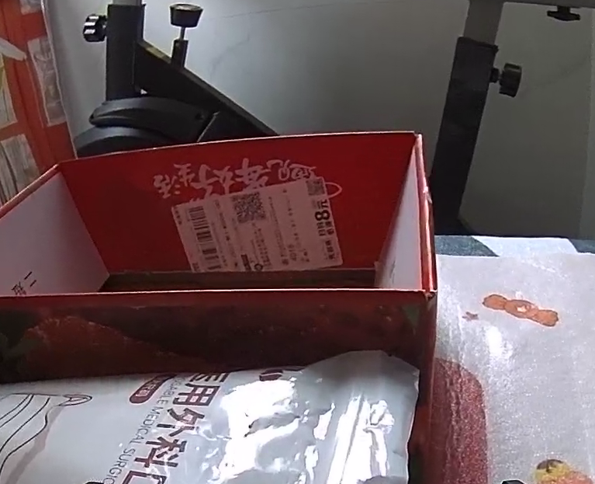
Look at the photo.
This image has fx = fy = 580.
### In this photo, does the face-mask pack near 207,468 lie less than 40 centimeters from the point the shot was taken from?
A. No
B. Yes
B.

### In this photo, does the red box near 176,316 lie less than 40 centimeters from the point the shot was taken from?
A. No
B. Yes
B.

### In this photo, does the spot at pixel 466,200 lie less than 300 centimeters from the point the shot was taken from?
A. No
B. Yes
B.

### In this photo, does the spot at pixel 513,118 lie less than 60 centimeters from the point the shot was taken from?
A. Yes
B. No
B.

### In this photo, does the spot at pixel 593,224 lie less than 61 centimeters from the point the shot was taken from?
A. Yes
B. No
B.

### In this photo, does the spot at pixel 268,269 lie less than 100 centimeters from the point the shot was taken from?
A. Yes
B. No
A.

